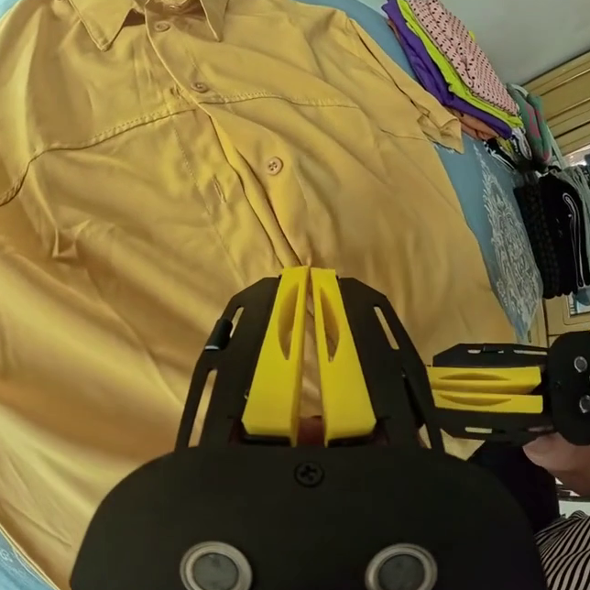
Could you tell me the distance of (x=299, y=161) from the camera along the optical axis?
201mm

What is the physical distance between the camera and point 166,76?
151mm

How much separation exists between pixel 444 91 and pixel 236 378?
58.3 centimetres

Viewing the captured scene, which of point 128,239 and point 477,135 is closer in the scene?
point 128,239

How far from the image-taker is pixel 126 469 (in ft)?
0.352

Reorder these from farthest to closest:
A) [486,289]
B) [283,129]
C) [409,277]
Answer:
[486,289] > [409,277] > [283,129]

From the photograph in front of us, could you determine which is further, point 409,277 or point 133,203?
point 409,277

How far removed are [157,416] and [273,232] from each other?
0.454 ft

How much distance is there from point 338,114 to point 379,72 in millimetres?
181

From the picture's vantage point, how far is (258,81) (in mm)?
190

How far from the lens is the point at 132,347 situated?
11.9cm

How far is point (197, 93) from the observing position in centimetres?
15.6

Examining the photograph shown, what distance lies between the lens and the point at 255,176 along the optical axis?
170 mm

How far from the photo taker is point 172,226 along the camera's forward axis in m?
0.150

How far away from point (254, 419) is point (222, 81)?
248 millimetres

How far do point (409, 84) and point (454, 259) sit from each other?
0.334m

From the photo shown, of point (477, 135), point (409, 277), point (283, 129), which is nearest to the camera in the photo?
point (283, 129)

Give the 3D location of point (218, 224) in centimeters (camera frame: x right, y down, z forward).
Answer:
(-5.1, -4.6, 16.3)

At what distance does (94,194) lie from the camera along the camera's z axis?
123 mm

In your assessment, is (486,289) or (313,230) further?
(486,289)

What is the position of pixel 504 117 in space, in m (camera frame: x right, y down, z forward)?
(0.501, -0.419, 0.393)

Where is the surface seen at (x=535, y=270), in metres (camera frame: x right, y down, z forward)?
(0.717, -0.060, 0.558)

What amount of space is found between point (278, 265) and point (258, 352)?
106 millimetres
